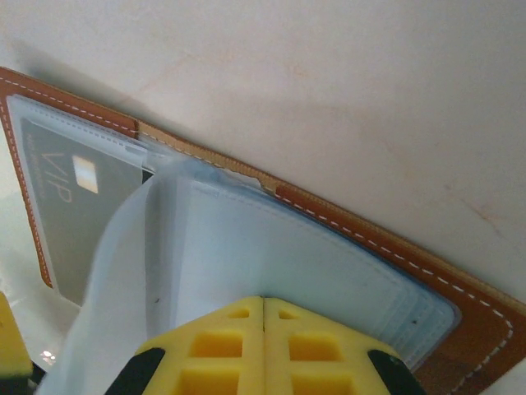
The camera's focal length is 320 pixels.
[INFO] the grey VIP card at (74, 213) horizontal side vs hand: left
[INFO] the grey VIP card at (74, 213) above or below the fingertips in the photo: above
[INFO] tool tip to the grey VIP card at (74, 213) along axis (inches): 1
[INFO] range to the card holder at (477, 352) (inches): 3
